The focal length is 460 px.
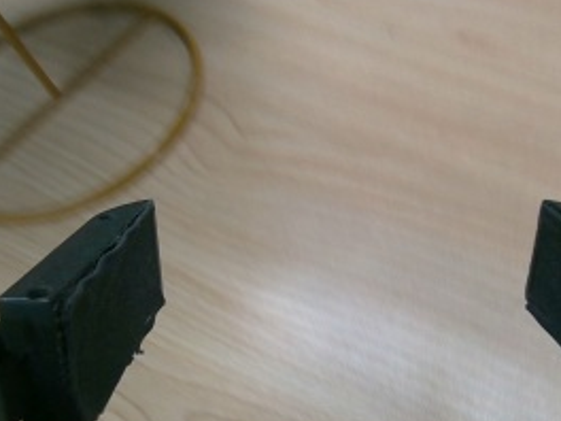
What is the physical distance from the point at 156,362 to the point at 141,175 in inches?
3.68

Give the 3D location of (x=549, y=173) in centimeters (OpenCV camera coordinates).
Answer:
(12.4, -1.7, 20.5)

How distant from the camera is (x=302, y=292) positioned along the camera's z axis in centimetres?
19.7

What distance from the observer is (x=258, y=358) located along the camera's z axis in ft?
0.614

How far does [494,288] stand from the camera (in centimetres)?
18.6

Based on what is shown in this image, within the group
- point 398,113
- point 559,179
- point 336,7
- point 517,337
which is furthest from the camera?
point 336,7

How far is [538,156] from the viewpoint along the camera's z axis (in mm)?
209

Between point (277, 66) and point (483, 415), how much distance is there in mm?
198

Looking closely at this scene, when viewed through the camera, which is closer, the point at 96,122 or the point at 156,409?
the point at 156,409

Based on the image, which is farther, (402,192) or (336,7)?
(336,7)

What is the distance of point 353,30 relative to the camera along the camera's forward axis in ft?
0.874

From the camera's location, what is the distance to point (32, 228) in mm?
230

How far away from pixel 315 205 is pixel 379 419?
0.092 meters

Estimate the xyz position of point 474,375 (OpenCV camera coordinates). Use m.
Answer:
(0.073, 0.062, 0.171)

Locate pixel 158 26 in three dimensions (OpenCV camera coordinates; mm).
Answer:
(-78, -118, 297)

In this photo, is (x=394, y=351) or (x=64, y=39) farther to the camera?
(x=64, y=39)

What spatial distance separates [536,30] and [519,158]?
0.302 ft

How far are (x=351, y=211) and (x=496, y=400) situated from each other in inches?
3.69

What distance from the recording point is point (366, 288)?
0.194m

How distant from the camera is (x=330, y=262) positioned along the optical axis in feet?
0.664

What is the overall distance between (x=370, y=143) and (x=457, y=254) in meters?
0.067

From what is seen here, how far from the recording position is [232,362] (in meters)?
0.188

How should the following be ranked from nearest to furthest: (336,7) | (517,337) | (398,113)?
(517,337) < (398,113) < (336,7)
